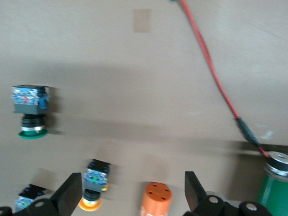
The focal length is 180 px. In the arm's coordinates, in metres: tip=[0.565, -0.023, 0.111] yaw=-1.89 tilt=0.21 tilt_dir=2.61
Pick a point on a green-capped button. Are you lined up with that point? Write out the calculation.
Green-capped button: pixel (30, 113)
Going straight down, the gripper lands at: (142, 126)
Gap right in the image ≈ -0.160 m
Gap up in the image ≈ 0.034 m
Image right, in the arm's axes = (cos(yaw), sin(yaw)) = (cos(-1.89), sin(-1.89)) = (-0.314, -0.949)
Image up, in the arm's axes = (-sin(yaw), cos(yaw)) = (0.949, -0.314)
Move = gap right × image right + gap up × image up = -0.160 × (-0.314, -0.949) + 0.034 × (0.949, -0.314) = (0.083, 0.141) m
Target = tip + move = (0.565, -0.023) + (0.083, 0.141) = (0.648, 0.118) m
Length of the move = √(0.083² + 0.141²) = 0.164 m
Lined up (within 0.02 m)? 0.164 ≥ 0.02, so no
